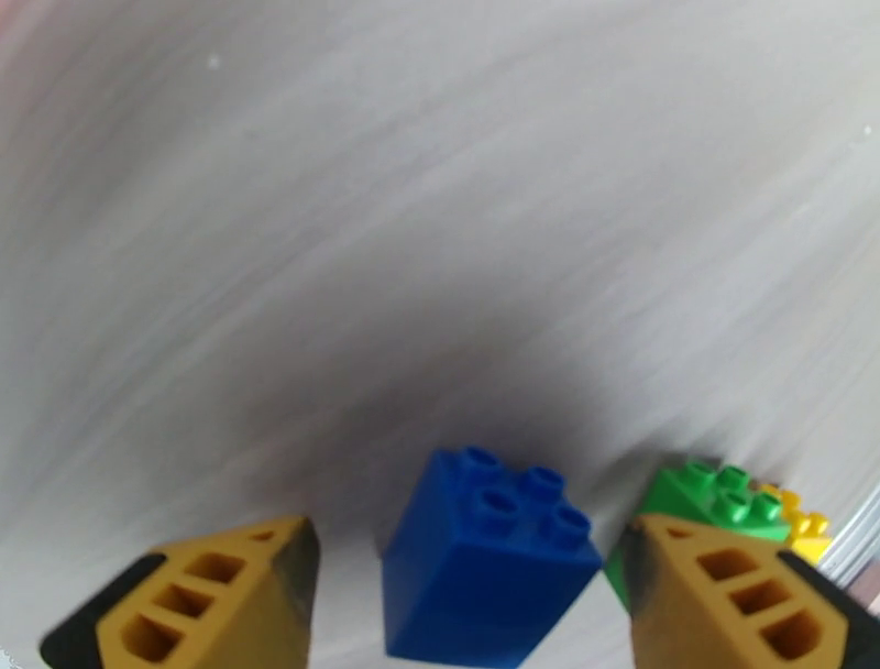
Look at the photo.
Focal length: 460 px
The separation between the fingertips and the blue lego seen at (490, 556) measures 2.2 centimeters.
